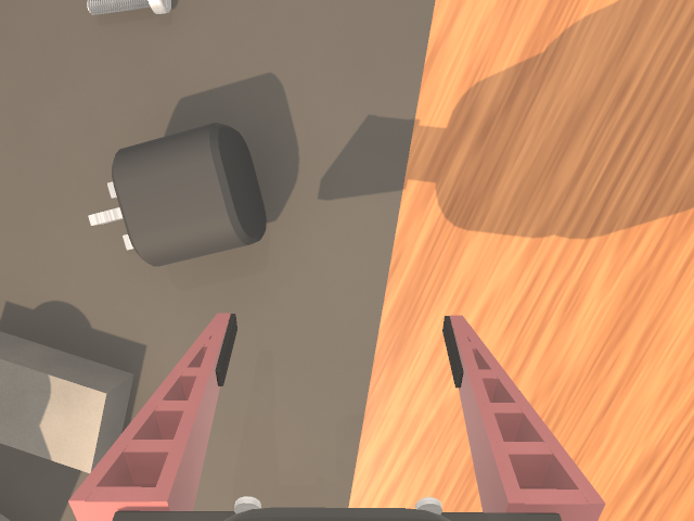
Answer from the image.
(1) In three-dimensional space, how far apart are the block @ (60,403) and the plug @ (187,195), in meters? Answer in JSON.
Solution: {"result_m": 0.113}
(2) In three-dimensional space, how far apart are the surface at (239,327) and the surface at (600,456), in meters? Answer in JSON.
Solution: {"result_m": 0.162}
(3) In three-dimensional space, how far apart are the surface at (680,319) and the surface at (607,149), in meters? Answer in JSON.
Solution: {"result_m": 0.073}
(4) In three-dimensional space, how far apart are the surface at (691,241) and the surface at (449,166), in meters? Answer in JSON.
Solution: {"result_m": 0.097}
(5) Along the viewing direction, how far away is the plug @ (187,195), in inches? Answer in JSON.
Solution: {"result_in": 7.4}
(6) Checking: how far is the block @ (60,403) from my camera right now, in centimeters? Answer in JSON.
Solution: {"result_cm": 22.8}
